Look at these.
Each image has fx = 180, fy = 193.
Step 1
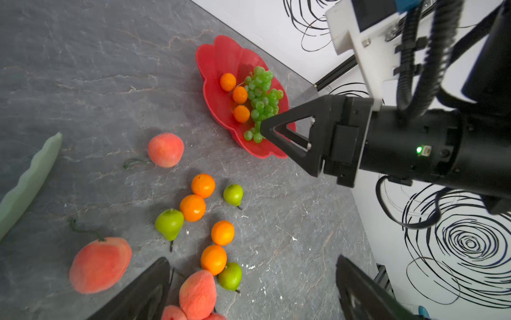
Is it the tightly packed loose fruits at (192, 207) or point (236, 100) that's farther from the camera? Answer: Point (236, 100).
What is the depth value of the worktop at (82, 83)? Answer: Approximately 8 inches.
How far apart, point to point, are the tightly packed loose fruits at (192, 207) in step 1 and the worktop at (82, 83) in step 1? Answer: Approximately 8 inches.
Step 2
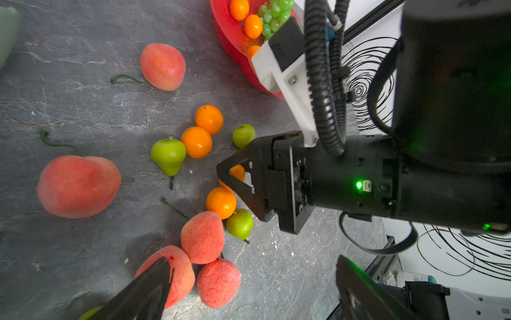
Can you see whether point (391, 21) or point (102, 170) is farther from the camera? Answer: Point (391, 21).
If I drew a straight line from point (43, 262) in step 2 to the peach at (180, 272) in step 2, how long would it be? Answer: Approximately 3 inches.
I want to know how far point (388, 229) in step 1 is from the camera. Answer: Approximately 25 inches.
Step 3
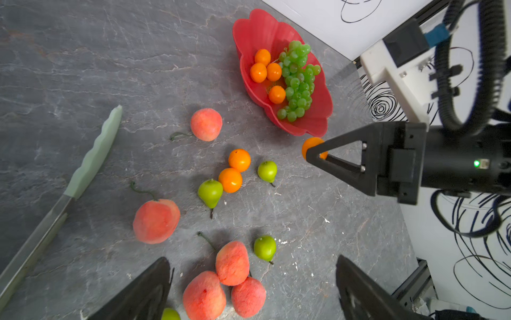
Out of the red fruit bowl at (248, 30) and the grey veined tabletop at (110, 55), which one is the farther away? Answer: The red fruit bowl.
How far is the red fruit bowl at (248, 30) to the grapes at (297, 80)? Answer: Approximately 5 inches.
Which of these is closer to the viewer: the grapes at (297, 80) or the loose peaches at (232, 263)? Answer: The loose peaches.
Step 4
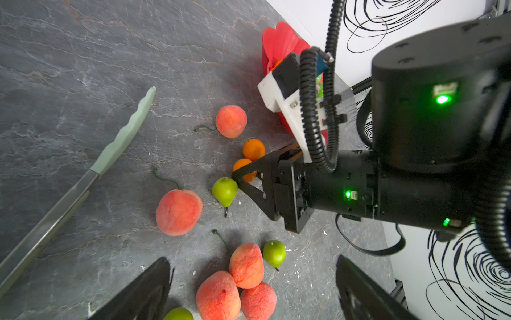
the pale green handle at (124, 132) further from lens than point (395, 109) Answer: Yes.
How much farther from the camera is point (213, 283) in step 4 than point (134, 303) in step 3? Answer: 4 inches.
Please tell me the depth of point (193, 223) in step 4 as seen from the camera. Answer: Approximately 7 inches.
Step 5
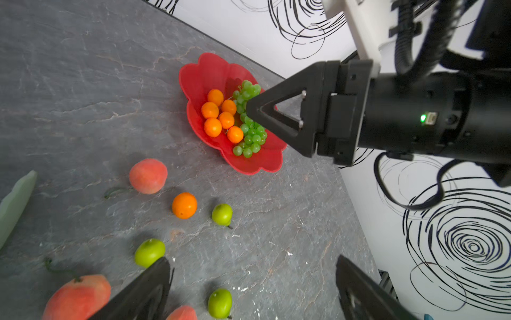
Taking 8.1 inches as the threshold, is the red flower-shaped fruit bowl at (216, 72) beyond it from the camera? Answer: Yes.
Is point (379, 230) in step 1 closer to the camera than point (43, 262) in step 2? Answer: No.
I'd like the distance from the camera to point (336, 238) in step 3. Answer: Approximately 14 inches.
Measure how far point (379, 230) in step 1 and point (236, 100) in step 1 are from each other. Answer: Approximately 27 inches.
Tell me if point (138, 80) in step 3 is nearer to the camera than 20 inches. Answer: Yes.
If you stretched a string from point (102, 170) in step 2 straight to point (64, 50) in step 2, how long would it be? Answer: Approximately 5 inches.
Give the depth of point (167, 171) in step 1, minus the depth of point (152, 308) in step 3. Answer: 7 inches.
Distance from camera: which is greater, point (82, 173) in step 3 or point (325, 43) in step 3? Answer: Point (325, 43) in step 3.
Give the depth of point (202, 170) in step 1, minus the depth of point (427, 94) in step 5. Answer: 7 inches.
